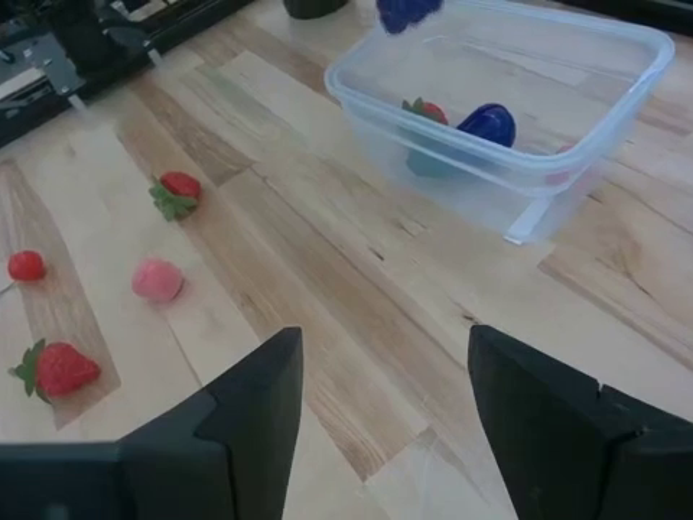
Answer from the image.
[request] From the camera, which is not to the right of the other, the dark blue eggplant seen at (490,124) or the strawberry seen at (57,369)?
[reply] the strawberry
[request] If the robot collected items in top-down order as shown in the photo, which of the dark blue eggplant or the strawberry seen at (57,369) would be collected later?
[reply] the strawberry
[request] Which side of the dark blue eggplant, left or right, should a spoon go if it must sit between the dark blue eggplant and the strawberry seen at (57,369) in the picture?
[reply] left
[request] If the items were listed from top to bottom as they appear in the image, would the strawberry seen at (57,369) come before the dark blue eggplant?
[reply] no
